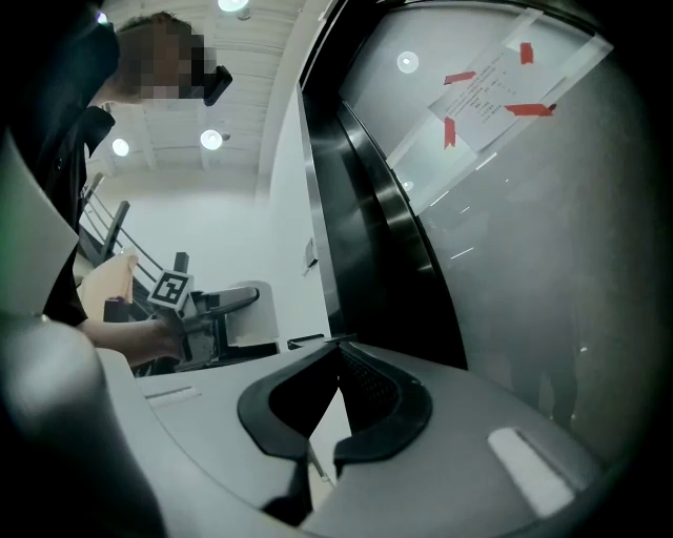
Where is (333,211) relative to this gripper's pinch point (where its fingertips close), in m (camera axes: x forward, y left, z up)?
(0.297, 0.003, 0.192)

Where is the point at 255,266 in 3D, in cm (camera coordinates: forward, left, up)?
(326.6, 181.9, -3.5)

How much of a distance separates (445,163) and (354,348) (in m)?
0.443

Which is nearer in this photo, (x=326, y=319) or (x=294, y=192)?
(x=326, y=319)

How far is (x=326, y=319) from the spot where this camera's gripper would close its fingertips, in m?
0.419

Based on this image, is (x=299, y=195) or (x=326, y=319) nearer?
(x=326, y=319)

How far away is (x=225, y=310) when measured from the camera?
21.3 centimetres

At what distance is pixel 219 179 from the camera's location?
3.728 m

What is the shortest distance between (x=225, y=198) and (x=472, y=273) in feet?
16.574

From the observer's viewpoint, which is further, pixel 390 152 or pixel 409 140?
pixel 390 152

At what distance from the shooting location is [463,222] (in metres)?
0.289

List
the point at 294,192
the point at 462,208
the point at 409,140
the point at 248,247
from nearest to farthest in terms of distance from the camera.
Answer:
the point at 462,208
the point at 409,140
the point at 294,192
the point at 248,247

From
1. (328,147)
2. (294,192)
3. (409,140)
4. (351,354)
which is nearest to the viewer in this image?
(351,354)

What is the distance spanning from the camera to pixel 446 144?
0.947 feet

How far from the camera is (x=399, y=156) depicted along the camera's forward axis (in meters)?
0.427

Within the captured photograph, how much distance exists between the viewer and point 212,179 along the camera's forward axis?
3651 mm

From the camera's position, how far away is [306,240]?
65.8cm

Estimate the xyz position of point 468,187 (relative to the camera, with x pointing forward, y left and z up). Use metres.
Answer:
(0.267, -0.284, 0.168)

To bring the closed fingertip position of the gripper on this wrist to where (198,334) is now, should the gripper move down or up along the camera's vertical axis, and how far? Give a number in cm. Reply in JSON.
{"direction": "down", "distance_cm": 5.4}

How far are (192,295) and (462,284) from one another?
50.8 centimetres

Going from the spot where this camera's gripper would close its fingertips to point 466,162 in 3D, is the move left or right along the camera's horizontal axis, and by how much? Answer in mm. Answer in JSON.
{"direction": "right", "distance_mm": 292}

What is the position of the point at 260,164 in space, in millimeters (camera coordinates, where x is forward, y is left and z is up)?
(3891, 2242, 2914)

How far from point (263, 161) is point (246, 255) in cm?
277.5

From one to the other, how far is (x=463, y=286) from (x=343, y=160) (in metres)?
0.563

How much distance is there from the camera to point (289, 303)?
102.0cm

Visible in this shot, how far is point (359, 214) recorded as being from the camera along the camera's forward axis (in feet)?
1.436

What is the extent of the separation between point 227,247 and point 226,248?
3.4cm
